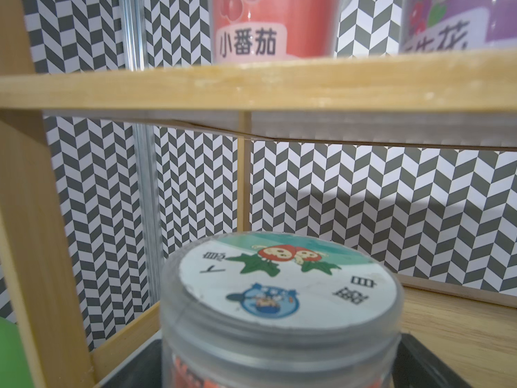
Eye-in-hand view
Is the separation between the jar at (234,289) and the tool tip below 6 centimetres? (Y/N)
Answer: Y
